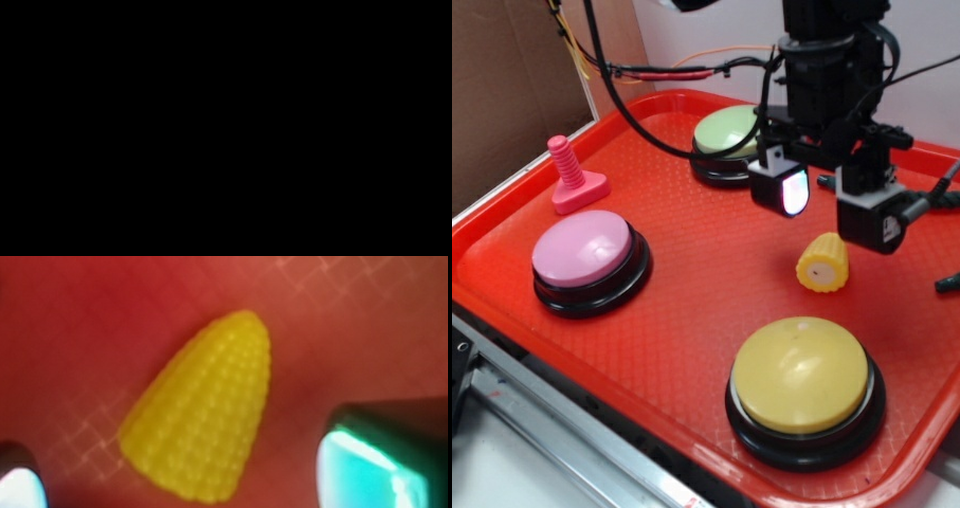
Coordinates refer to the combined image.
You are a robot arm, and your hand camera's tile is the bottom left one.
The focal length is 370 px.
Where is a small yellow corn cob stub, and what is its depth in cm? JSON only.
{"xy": [202, 408], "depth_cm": 7.9}
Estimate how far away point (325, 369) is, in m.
0.102
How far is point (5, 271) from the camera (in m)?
0.105
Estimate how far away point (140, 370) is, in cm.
10.6
